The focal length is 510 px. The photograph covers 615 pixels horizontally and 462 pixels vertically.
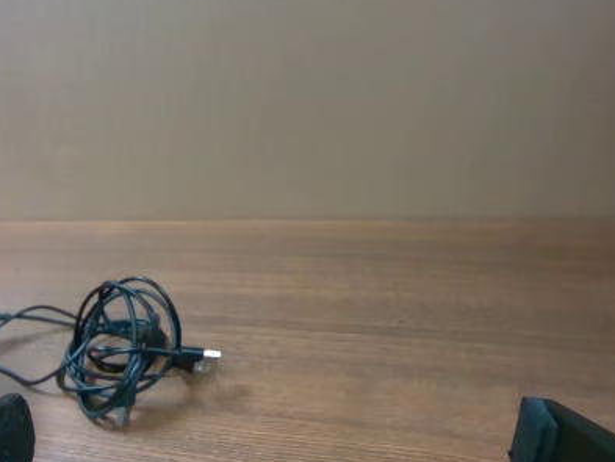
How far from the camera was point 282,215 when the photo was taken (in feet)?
2.135

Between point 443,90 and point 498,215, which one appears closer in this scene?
point 443,90

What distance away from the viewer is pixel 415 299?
46.1 cm

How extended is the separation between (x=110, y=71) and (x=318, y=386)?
0.455m

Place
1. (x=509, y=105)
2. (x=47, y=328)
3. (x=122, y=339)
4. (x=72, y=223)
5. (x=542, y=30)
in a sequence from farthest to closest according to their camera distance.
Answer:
(x=72, y=223) → (x=509, y=105) → (x=542, y=30) → (x=47, y=328) → (x=122, y=339)

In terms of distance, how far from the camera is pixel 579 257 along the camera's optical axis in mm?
507

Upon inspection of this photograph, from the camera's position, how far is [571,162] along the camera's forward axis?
56.3 centimetres

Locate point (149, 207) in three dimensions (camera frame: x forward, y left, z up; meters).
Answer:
(0.678, 0.215, 0.032)

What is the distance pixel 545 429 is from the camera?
3.50 inches

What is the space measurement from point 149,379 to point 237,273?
0.185 meters

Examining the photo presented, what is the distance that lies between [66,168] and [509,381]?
1.951ft

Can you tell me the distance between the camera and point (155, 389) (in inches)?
14.84

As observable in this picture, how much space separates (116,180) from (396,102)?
37.6cm

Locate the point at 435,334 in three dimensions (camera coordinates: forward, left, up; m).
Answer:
(0.414, -0.103, -0.083)

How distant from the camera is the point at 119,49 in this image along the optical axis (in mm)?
586

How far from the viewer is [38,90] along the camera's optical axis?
627 millimetres

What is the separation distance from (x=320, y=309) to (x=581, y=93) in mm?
348

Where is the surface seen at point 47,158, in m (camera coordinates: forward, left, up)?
(0.670, 0.354, 0.098)

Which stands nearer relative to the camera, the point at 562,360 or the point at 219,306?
the point at 562,360

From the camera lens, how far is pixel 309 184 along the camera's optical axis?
0.624 m

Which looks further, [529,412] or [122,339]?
[122,339]

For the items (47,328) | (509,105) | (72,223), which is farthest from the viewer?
(72,223)

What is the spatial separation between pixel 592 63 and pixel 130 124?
1.699 ft
